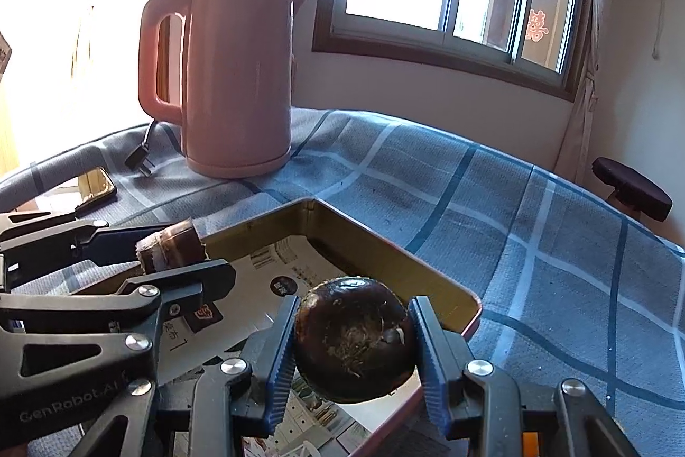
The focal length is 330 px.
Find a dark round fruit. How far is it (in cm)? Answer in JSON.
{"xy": [355, 340], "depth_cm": 9.0}
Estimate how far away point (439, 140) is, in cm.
37.3
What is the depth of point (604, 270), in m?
0.252
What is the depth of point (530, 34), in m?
1.479
